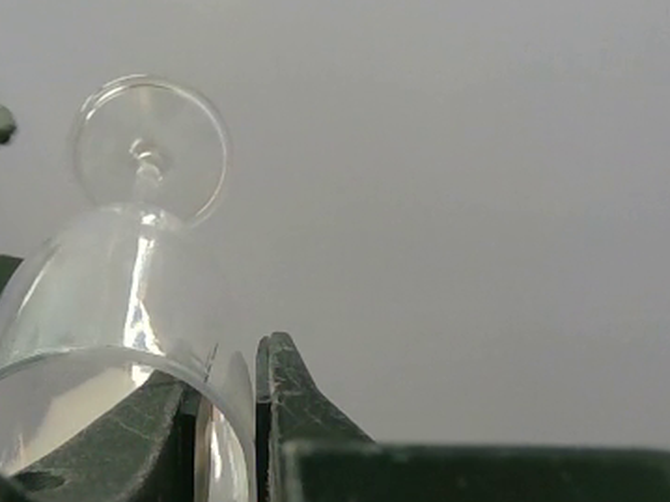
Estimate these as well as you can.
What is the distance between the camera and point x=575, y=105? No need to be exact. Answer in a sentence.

From the viewpoint of this photo, point x=575, y=105 is 56cm away.

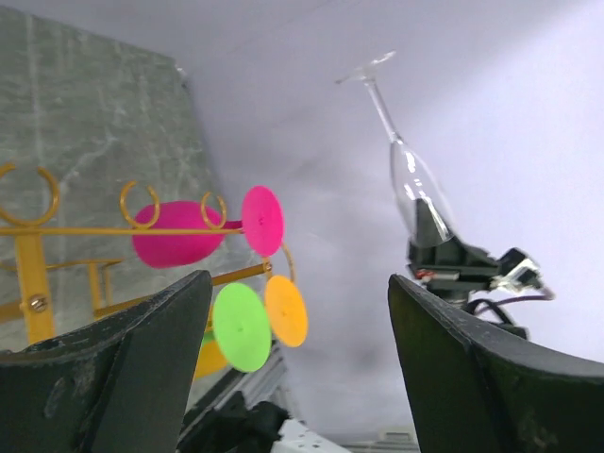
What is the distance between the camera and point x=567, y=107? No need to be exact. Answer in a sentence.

From the viewpoint of this photo, point x=567, y=107 is 64cm away.

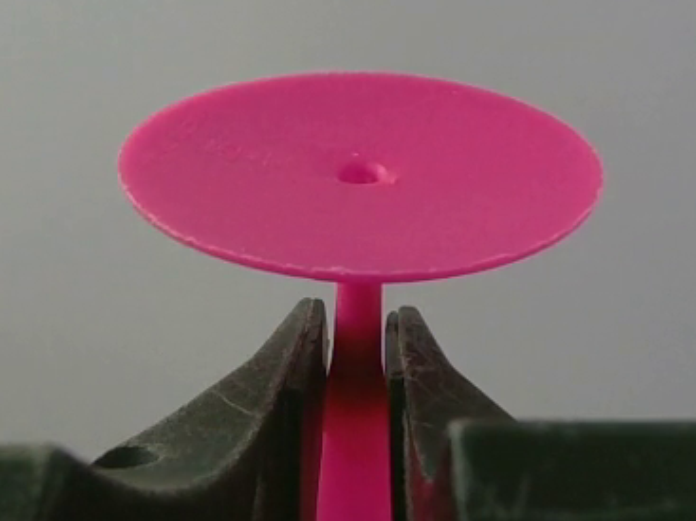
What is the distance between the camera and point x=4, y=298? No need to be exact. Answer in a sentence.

From the viewpoint of this photo, point x=4, y=298 is 64cm away.

